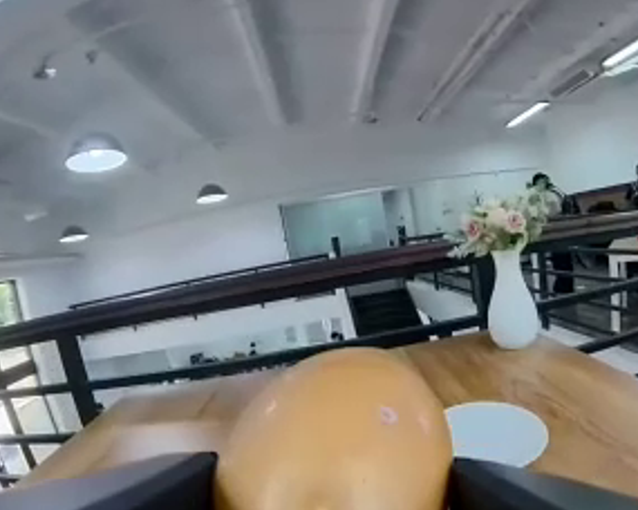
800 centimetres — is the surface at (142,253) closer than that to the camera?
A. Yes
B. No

A

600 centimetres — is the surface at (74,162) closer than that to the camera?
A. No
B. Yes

B

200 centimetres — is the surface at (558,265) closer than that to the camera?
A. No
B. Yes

A

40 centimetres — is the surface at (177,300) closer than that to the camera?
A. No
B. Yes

A

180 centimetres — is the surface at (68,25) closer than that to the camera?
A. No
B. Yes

A

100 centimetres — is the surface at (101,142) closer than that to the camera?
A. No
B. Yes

A

